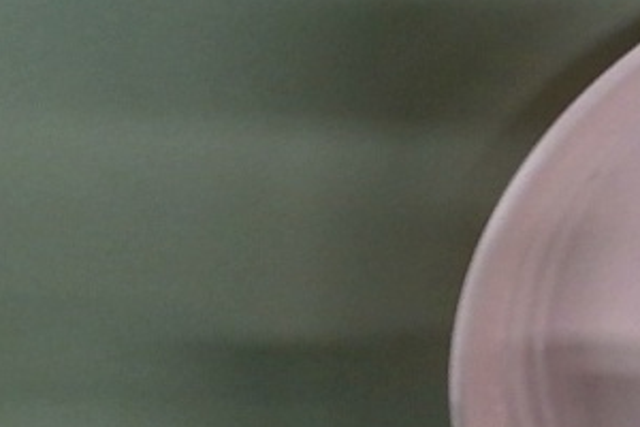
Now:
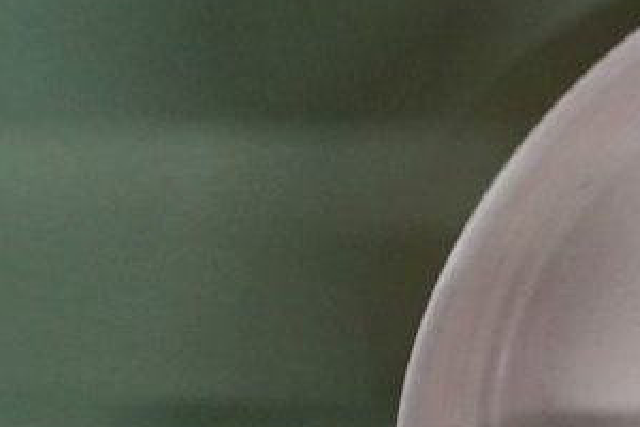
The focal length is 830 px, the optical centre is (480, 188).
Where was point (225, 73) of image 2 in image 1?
[329, 69]
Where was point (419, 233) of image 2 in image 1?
[469, 201]
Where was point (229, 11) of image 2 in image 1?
[336, 23]
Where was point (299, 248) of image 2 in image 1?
[375, 208]
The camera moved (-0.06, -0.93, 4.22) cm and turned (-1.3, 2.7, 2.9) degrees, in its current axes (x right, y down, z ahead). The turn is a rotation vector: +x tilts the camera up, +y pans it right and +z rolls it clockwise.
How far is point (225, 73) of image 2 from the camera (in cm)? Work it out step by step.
In image 1: (329, 69)
Lens distortion: small
Corrected for the turn = (329, 69) rotated by (1.3, -2.7, -2.9) degrees = (281, 57)
Disparity in x = 281 - 225 = 56 px
Pixels from centre = 281 - 480 = -199 px
Depth = (focal length × move right - pixels from centre × move ahead) / disparity = (830 × (-0.06) - (-199) × 4.22) / 56 = (-49.8 - (-839.78)) / 56 = 789.98 / 56 = 14.1 cm
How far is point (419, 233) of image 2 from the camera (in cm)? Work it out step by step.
In image 1: (469, 201)
Lens distortion: small
Corrected for the turn = (469, 201) rotated by (1.3, -2.7, -2.9) degrees = (430, 184)
Disparity in y = 184 - 233 = -49 px
Pixels from centre = 184 - 188 = -4 px
Depth = (focal length × move down - pixels from centre × move ahead) / disparity = (830 × (-0.93) - (-4) × 4.22) / (-49) = (-771.9 - (-16.88)) / (-49) = -755.02 / (-49) = 15.4 cm
